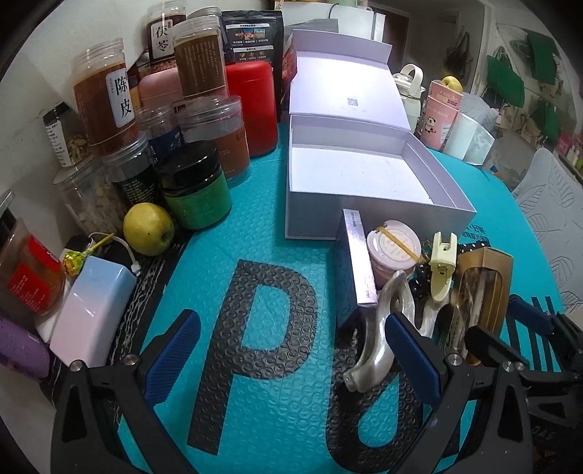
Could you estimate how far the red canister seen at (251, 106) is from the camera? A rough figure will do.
0.27 m
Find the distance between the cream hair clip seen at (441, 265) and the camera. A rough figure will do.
0.14 m
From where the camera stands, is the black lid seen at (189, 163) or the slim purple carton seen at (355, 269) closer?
the slim purple carton
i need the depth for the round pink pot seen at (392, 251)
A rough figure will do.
0.18 m
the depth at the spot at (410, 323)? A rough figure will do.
0.09 m
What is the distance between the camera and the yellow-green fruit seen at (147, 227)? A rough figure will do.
0.18 m
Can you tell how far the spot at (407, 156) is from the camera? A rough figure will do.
0.34 m
